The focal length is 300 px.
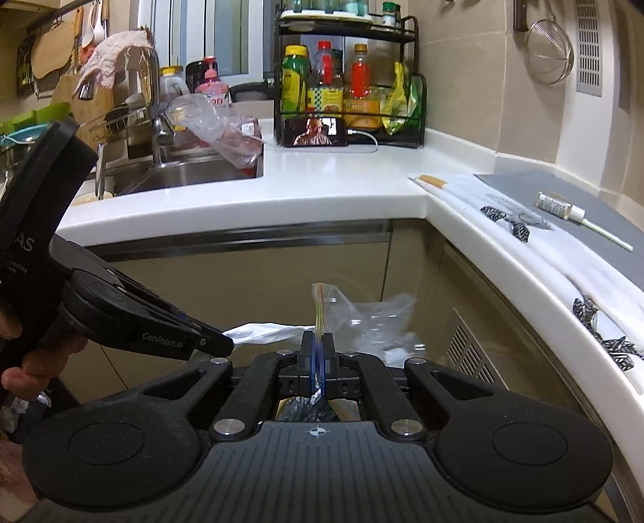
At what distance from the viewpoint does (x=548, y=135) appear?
1.662ft

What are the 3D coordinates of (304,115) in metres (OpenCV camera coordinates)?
(-0.037, -0.389, 0.697)

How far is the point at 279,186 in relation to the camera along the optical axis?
437mm

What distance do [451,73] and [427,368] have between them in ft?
2.589

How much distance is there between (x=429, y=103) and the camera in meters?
0.726

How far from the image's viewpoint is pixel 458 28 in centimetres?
50.3

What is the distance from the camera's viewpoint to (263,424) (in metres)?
0.058

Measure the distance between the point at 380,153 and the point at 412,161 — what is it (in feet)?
0.297

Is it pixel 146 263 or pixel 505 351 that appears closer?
pixel 505 351

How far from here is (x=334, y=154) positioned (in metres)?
0.647

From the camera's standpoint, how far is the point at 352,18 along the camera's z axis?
23.44 inches

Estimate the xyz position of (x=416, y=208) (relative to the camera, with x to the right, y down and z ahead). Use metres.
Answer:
(0.144, -0.089, 0.422)

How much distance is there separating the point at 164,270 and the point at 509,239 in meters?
0.463

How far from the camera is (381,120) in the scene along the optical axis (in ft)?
2.473

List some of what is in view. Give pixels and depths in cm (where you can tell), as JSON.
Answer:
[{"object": "tissue", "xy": [262, 334]}, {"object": "clear plastic zip bag", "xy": [362, 318]}, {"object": "condiment rack", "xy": [346, 93], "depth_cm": 70.8}, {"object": "sink", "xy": [193, 173], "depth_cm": 72.9}, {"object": "small tube", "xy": [558, 205], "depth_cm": 37.4}, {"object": "patterned white cloth", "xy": [523, 237], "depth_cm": 27.1}]

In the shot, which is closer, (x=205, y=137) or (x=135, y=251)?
(x=135, y=251)

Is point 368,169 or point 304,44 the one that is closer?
point 368,169

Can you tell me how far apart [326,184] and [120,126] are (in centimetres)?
65.0
